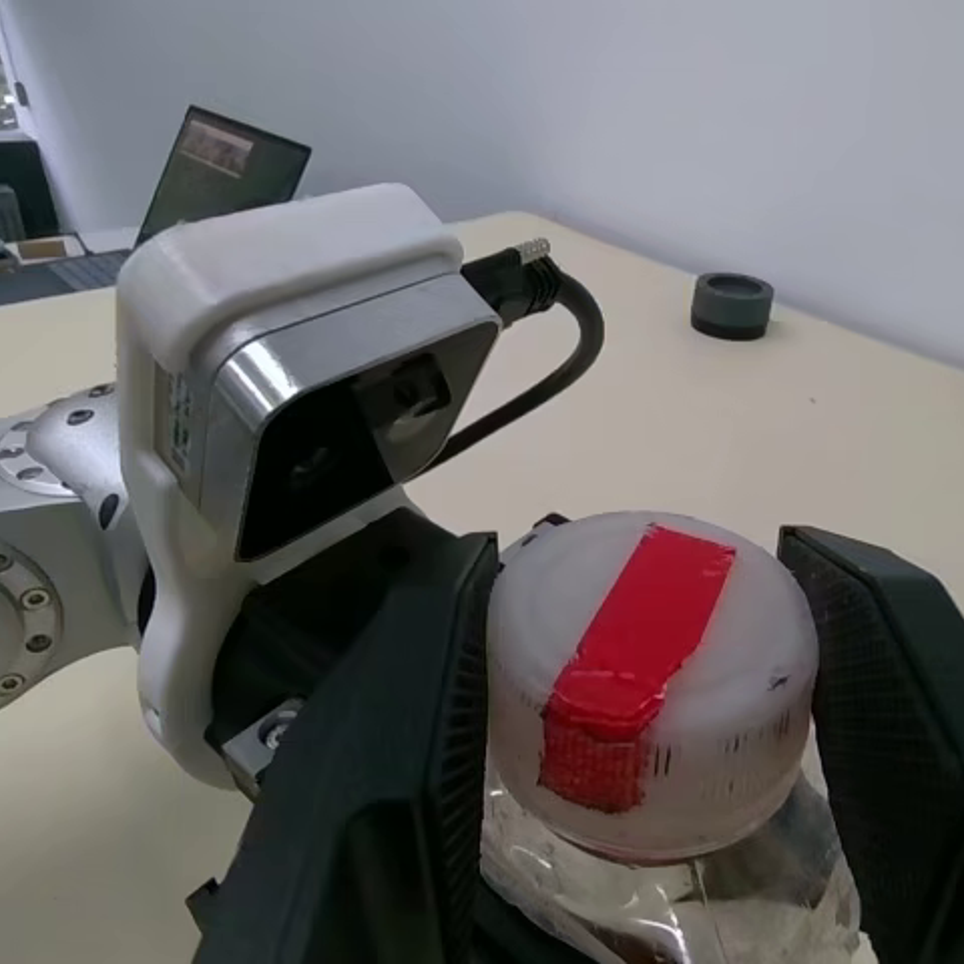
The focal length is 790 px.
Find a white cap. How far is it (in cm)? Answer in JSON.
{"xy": [683, 784], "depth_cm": 7.9}
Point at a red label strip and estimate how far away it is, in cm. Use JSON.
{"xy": [653, 617], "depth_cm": 8.7}
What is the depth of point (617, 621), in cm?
8.7
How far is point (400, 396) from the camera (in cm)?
11.9
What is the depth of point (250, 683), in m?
0.146
